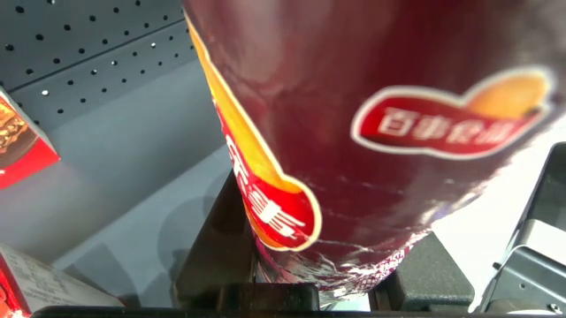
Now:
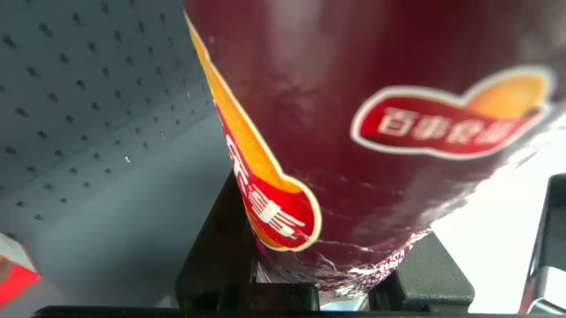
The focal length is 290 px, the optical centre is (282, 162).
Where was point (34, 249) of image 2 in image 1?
[55, 137]
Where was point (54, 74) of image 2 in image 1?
out of view
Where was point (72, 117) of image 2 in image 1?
[95, 18]
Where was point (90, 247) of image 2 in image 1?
[104, 140]
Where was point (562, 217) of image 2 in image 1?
[558, 180]
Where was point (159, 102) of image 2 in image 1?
[176, 21]
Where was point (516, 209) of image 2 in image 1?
[513, 171]
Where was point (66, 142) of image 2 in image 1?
[89, 42]
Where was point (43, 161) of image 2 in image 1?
[67, 56]
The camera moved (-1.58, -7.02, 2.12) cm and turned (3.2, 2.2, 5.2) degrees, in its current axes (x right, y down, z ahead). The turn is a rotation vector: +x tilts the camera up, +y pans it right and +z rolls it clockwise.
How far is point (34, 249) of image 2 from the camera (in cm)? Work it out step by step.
Same point in image 1: (55, 137)
Lens distortion: small
Without the rotation = (55, 137) rotated by (-3.2, -2.2, -5.2) degrees = (36, 174)
Disparity in y = 174 - 249 = -75 px
Pixels from centre = 174 - 162 = 12 px
Depth = (focal length × move down - pixels from centre × move ahead) / disparity = (290 × (-7.02) - 12 × 2.12) / (-75) = (-2035.8 - 25.44) / (-75) = -2061.24 / (-75) = 27.5 cm
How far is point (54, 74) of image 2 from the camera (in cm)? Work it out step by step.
Same point in image 1: out of view, so can't triangulate
Depth ≈ 24.0 cm
